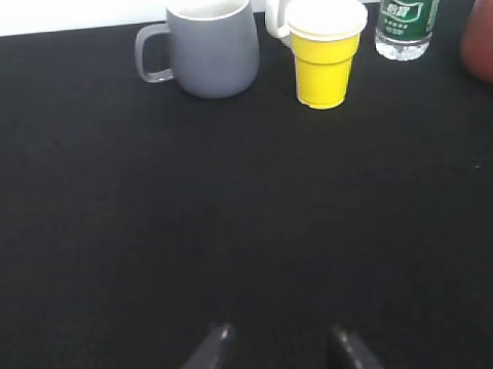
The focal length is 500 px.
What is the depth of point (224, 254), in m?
0.36
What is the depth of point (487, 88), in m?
0.50
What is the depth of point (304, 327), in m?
0.32
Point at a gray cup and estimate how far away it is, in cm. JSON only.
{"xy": [213, 45], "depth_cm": 45.2}
